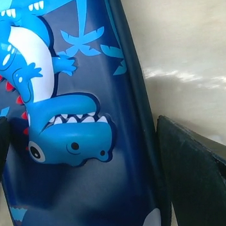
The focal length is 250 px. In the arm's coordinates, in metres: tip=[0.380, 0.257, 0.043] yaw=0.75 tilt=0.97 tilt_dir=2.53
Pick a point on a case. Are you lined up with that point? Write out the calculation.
Case: at (60, 81)
Spot straight below the gripper: (81, 122)
Error right in the image ≈ -0.006 m
Error up in the image ≈ 0.022 m
Image right, in the arm's axes = (cos(yaw), sin(yaw)) = (cos(0.75), sin(0.75)) = (0.732, 0.682)
Image up, in the arm's axes = (-sin(yaw), cos(yaw)) = (-0.682, 0.732)
Move = error right × image right + error up × image up = -0.006 × (0.732, 0.682) + 0.022 × (-0.682, 0.732) = (-0.019, 0.012) m
Target = tip + move = (0.380, 0.257) + (-0.019, 0.012) = (0.361, 0.269) m
Length of the move = √((-0.019)² + 0.012²) = 0.022 m
Lined up (within 0.02 m)? 0.022 ≥ 0.02, so no
